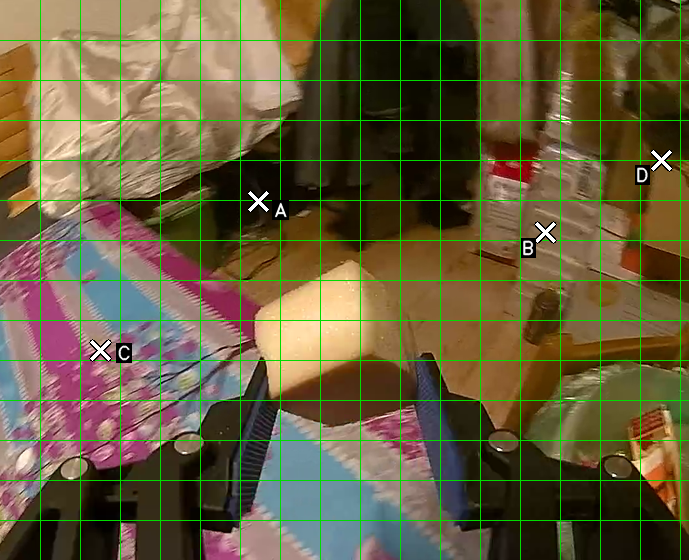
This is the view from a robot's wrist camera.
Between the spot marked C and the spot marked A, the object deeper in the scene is the spot marked A.
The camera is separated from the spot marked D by 0.47 m.
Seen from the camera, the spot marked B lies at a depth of 0.96 m.
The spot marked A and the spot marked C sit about 1.12 m from each other.
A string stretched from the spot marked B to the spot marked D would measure 0.49 m.
